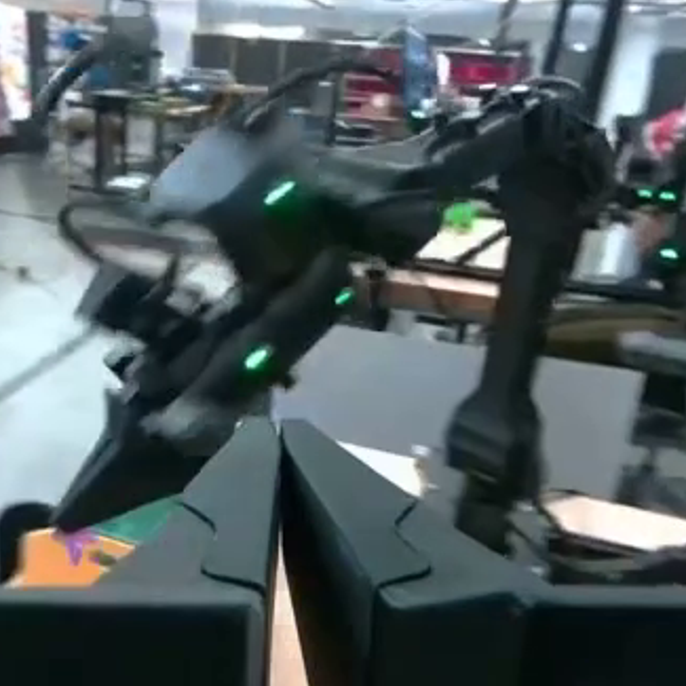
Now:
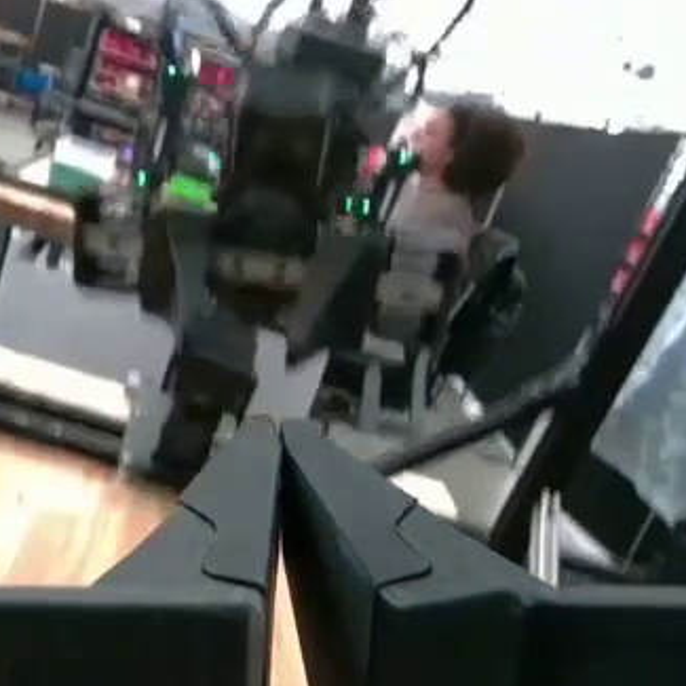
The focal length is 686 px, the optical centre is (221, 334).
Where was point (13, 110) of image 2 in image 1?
hidden
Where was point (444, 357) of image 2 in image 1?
out of view
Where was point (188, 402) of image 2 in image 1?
[479, 483]
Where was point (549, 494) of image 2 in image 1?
out of view
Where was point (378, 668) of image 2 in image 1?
on the gripper
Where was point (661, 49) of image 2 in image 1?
out of view
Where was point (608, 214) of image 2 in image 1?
out of view
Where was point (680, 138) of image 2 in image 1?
out of view
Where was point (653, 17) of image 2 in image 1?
out of view
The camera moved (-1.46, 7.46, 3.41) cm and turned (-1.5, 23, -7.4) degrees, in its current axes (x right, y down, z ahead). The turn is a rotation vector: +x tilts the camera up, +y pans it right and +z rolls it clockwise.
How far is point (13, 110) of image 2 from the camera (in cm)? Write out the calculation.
In image 1: hidden, so can't triangulate
Depth by eye ≈ 522.8 cm
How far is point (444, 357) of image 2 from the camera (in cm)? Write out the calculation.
In image 1: out of view, so can't triangulate
Depth by eye ≈ 217.4 cm
